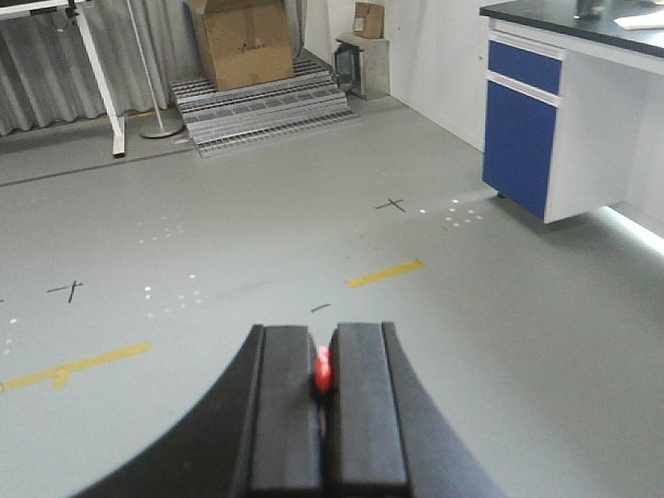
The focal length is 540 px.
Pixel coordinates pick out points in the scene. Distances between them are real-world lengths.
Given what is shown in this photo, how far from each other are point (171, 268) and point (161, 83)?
201.0cm

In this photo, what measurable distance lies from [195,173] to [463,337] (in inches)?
66.01

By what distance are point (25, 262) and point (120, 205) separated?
1.602 feet

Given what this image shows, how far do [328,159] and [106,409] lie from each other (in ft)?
5.375

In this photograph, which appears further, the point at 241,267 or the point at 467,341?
the point at 241,267

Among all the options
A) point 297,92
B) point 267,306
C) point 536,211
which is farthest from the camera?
point 297,92

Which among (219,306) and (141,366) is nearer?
(141,366)

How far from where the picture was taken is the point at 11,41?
311.3 cm

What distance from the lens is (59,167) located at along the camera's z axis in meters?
2.926

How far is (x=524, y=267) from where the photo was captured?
6.018 ft

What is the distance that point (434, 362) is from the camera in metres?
1.510

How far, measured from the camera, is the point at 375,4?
3.215 meters

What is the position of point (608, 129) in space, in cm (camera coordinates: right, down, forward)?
(90.0, -39.2, 176.7)

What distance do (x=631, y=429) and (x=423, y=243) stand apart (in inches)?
35.76

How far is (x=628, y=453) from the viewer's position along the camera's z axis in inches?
48.75

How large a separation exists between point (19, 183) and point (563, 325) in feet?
8.694

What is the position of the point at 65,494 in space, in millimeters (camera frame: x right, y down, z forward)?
(-605, 557, 1250)

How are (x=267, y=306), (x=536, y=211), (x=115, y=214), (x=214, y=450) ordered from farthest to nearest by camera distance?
(x=115, y=214) > (x=536, y=211) > (x=267, y=306) > (x=214, y=450)

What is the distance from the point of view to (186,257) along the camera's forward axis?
2.052m

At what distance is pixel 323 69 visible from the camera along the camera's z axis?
339.3cm

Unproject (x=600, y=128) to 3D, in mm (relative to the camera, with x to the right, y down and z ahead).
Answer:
(865, -392, 1752)

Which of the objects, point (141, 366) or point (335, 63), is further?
point (335, 63)

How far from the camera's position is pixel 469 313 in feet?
5.462
